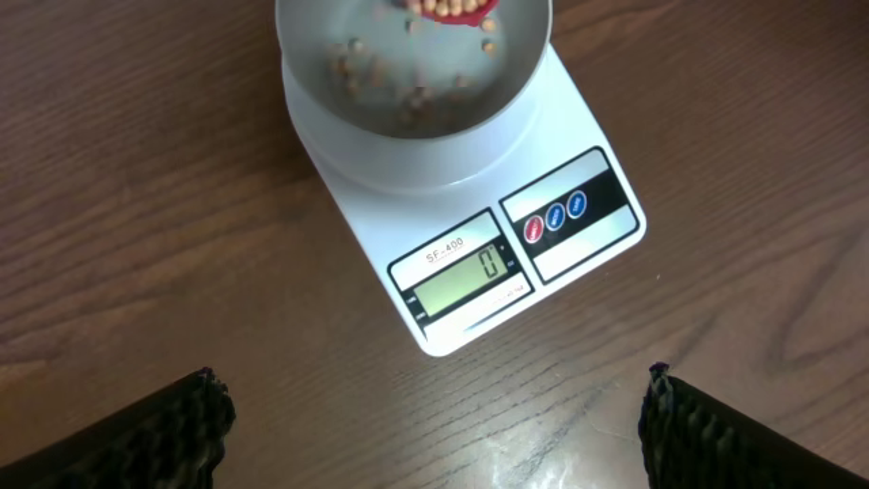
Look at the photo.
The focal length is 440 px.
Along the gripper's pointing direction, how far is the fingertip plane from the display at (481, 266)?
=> about 0.149 metres
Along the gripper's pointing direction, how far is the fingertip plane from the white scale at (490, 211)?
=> about 0.162 metres
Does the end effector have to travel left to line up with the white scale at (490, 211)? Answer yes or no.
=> no
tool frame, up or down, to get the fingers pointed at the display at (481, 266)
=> down
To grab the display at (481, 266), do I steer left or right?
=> right
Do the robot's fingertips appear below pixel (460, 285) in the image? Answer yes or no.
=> yes
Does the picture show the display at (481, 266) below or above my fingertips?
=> above
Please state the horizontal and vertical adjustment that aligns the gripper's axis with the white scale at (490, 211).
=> 0.031 metres to the right, then 0.021 metres down
